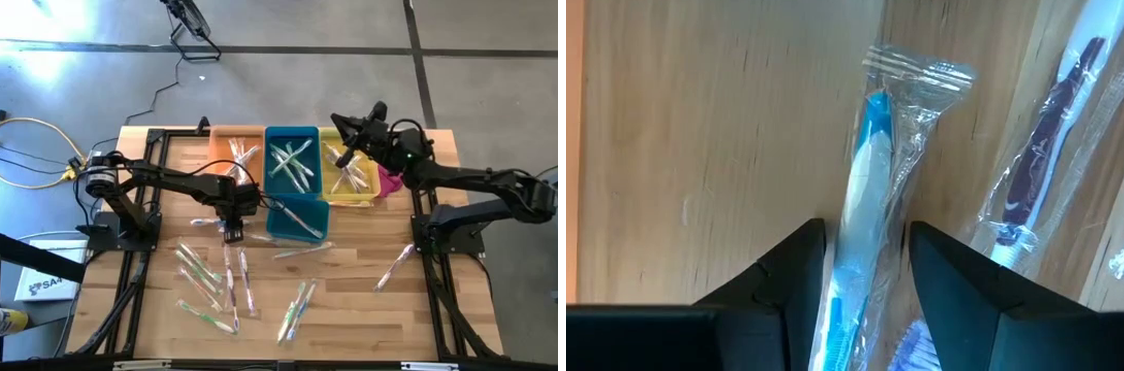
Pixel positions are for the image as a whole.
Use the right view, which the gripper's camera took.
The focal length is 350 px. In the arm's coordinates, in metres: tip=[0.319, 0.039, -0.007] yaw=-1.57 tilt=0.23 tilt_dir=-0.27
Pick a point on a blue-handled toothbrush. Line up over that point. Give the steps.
Blue-handled toothbrush: pixel (859, 189)
Going straight down, the gripper lands at: (868, 242)
Offset right in the picture ≈ -0.004 m
Offset up in the picture ≈ 0.019 m
Picture right, in the arm's axes = (cos(yaw), sin(yaw)) = (cos(-1.57), sin(-1.57)) = (0.001, -1.000)
Picture up, in the arm's axes = (-sin(yaw), cos(yaw)) = (1.000, 0.001)
Move = offset right × picture right + offset up × picture up = -0.004 × (0.001, -1.000) + 0.019 × (1.000, 0.001) = (0.019, 0.004) m
Goal = tip + move = (0.319, 0.039) + (0.019, 0.004) = (0.338, 0.043) m
Length of the move = √(0.019² + 0.004²) = 0.019 m
Lined up before the move (within 0.02 m)? 0.019 < 0.02, so yes
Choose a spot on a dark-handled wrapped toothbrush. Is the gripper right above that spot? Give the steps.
Dark-handled wrapped toothbrush: pixel (1048, 147)
Going straight down, the gripper lands at: (868, 242)
Offset right in the picture ≈ 0.046 m
Offset up in the picture ≈ 0.030 m
Picture right, in the arm's axes = (cos(yaw), sin(yaw)) = (cos(-1.57), sin(-1.57)) = (0.001, -1.000)
Picture up, in the arm's axes = (-sin(yaw), cos(yaw)) = (1.000, 0.001)
Move = offset right × picture right + offset up × picture up = 0.046 × (0.001, -1.000) + 0.030 × (1.000, 0.001) = (0.030, -0.046) m
Goal = tip + move = (0.319, 0.039) + (0.030, -0.046) = (0.349, -0.007) m
Length of the move = √(0.030² + (-0.046)²) = 0.055 m
Lined up (within 0.02 m)? 0.055 ≥ 0.02, so no
